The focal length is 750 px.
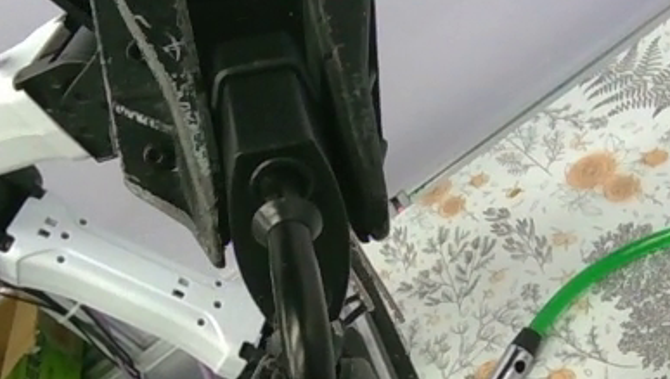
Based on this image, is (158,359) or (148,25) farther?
(158,359)

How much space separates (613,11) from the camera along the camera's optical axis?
0.854 metres

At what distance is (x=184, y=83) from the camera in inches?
7.03

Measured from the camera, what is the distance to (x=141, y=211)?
33.03 inches

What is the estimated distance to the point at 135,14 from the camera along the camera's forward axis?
18.6 centimetres

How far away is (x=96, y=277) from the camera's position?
52.3 centimetres

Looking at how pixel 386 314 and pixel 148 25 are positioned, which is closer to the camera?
pixel 148 25

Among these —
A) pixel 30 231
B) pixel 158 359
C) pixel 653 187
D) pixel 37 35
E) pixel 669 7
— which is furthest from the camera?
pixel 158 359

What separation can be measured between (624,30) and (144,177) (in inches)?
28.98

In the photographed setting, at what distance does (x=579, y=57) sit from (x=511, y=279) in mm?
323

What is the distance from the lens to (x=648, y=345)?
0.535m

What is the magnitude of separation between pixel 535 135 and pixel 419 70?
0.150 m

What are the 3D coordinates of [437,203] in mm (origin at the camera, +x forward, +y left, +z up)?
(784, -105, -16)

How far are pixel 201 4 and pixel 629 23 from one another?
72.9 centimetres

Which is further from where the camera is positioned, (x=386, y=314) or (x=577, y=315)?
(x=386, y=314)

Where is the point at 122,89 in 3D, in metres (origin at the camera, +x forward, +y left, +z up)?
(0.213, 0.060, 0.028)

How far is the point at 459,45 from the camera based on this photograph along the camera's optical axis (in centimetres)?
83.3

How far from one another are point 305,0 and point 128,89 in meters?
0.054

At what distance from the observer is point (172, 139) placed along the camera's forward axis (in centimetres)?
21.4

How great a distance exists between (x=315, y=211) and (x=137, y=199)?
71.3cm

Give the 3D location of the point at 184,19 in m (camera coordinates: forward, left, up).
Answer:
(0.188, 0.037, 0.041)

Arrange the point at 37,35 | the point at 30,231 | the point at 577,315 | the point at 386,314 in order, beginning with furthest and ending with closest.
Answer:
the point at 386,314, the point at 577,315, the point at 30,231, the point at 37,35

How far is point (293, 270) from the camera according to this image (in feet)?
0.437
